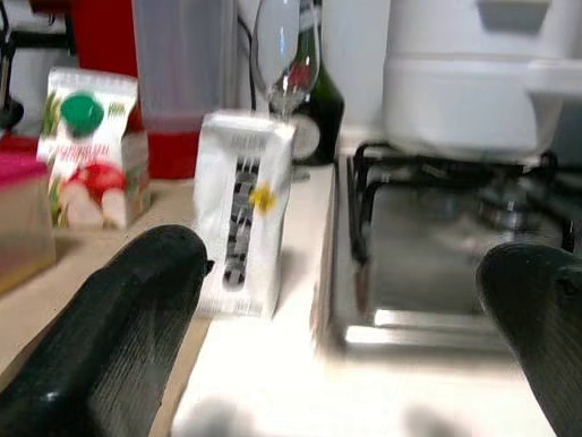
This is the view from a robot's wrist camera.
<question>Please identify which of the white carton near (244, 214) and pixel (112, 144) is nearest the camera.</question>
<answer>The white carton near (244, 214)</answer>
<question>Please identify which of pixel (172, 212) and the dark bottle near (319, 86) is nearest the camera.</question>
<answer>Pixel (172, 212)</answer>
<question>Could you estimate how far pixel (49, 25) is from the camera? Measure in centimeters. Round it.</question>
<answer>50 cm</answer>
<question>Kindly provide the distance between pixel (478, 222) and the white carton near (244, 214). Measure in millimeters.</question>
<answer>196 mm</answer>
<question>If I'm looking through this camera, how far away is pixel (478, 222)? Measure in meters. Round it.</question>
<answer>0.33 m</answer>
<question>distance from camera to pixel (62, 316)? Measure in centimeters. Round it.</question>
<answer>7 cm</answer>
